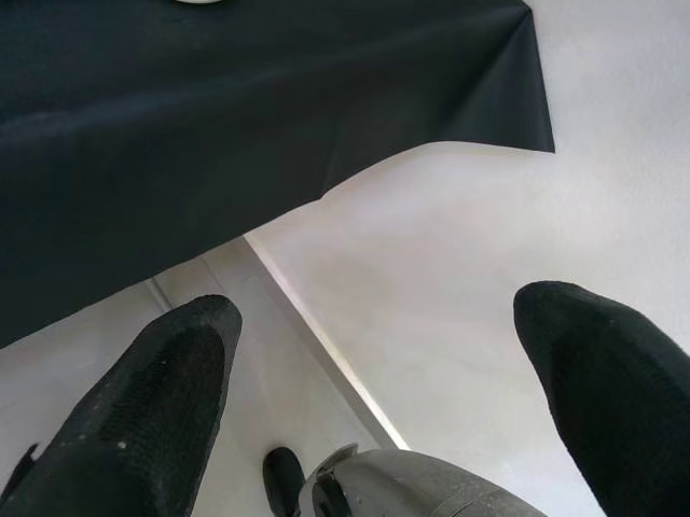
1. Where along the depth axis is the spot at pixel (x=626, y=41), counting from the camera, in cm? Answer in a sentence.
Relative to the camera, the spot at pixel (x=626, y=41) sits at a depth of 30 centimetres.
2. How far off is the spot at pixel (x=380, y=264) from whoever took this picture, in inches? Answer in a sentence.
The depth of the spot at pixel (x=380, y=264) is 23 inches.
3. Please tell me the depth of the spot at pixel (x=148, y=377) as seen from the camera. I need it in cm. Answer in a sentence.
From where the picture was taken, the spot at pixel (x=148, y=377) is about 7 centimetres away.
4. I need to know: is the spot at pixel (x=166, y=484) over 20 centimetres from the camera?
Nope.
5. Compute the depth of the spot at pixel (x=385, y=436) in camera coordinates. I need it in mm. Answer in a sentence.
Looking through the camera, the spot at pixel (x=385, y=436) is about 778 millimetres away.
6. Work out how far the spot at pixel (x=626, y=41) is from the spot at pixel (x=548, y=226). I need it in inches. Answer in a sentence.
The actual distance between the spot at pixel (x=626, y=41) and the spot at pixel (x=548, y=226) is close to 6 inches.
